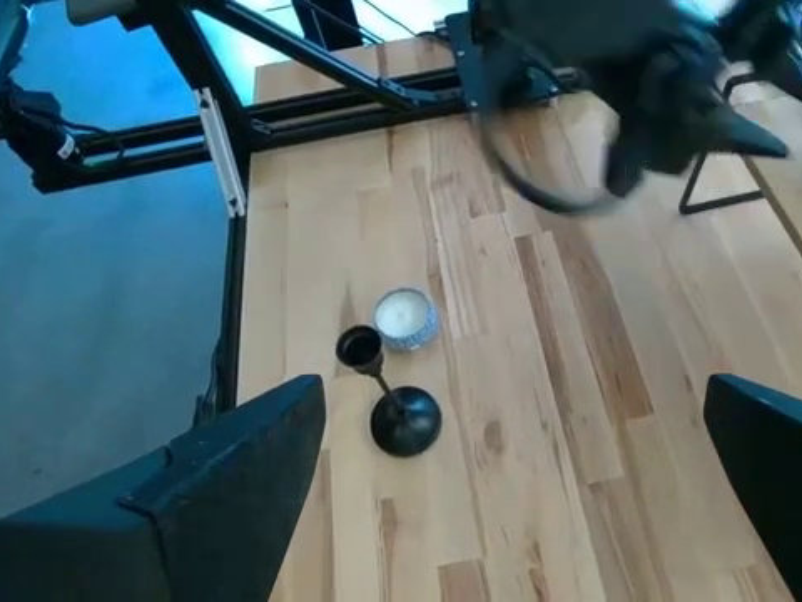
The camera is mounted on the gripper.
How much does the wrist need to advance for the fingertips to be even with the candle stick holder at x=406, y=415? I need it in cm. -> 34.5 cm
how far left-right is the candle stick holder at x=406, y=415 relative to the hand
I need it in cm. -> left 7.7 cm
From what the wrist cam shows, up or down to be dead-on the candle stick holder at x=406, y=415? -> down
